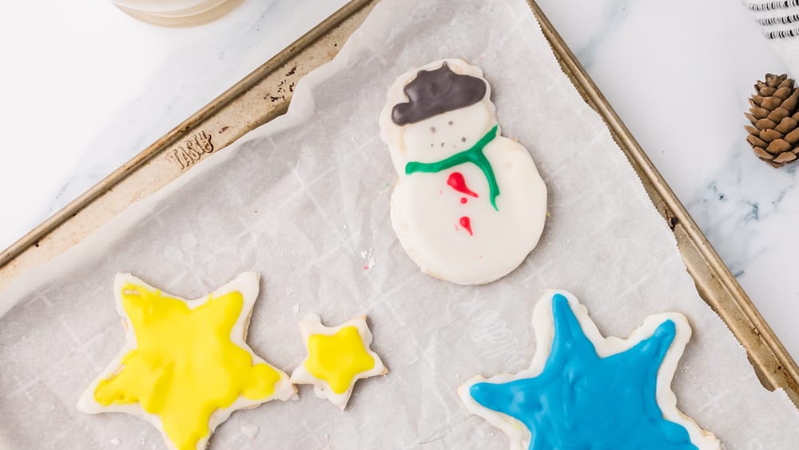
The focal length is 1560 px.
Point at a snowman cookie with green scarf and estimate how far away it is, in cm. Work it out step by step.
Pixel: (460, 177)
Opposite edges: (426, 65), (492, 278)
Span in pixels = sqrt((492 - 426)**2 + (278 - 65)**2) = 223 px
Actual span ~ 8.7 cm
Depth = focal length * actual span / span in pixels = 1560 * 8.7 / 223 = 60.9 cm
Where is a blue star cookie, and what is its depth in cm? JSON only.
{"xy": [593, 421], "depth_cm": 60.2}
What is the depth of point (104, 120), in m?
0.631
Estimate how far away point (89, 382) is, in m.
0.614
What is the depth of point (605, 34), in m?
0.627
